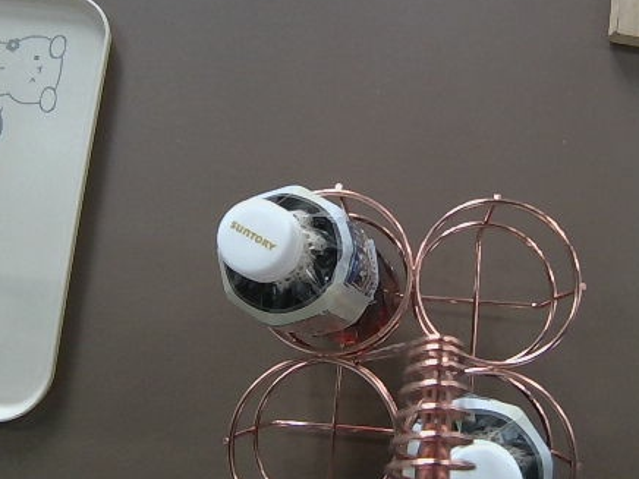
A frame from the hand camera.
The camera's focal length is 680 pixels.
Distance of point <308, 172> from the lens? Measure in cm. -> Maybe 49.8 centimetres.
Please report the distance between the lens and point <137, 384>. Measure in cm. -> The depth is 48.4 centimetres.
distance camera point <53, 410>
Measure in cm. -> Around 48.5 centimetres.
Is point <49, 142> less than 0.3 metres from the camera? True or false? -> false
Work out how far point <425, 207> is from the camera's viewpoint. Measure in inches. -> 19.3 inches, roughly.
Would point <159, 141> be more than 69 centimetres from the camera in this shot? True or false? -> false
